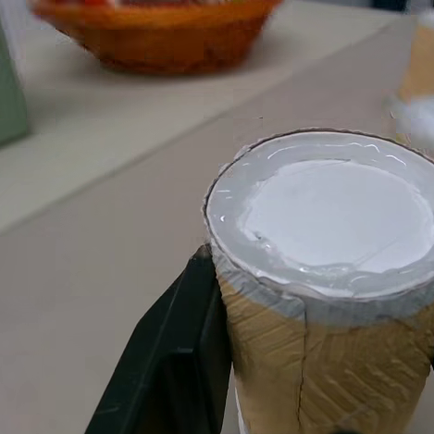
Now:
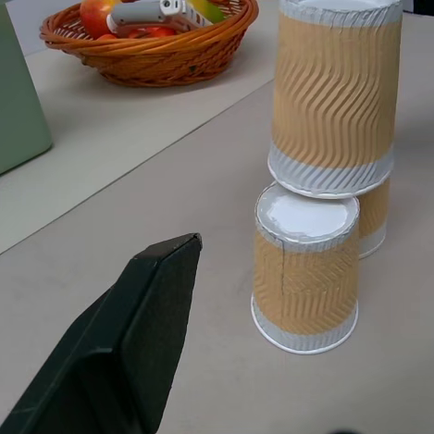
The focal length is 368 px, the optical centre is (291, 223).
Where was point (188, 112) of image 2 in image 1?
[203, 102]
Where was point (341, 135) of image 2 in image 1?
moved
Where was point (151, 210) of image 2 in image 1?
[156, 213]
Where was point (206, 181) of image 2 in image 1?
hidden
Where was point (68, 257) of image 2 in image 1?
[34, 275]
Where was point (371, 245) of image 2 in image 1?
out of view
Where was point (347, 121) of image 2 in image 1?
moved
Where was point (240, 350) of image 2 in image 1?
hidden
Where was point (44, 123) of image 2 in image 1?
[22, 102]
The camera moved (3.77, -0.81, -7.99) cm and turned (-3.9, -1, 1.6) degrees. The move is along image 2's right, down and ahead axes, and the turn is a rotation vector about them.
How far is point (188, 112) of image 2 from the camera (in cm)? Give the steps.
Same point in image 1: (203, 102)
Lens distortion: small
Without the rotation = (203, 102) rotated by (3.9, 1, -1.6) degrees = (204, 77)
Disparity in y = 77 - 112 = -35 px
Pixels from centre = 77 - 223 = -146 px
Depth = (focal length × move down - pixels from centre × move ahead) / disparity = (368 × (-0.81) - (-146) × (-7.99)) / (-35) = (-298.08 - 1166.54) / (-35) = -1464.62 / (-35) = 41.8 cm
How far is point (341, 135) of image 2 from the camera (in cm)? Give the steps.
Same point in image 1: it moved, so can't triangulate
Depth ≈ 17.2 cm
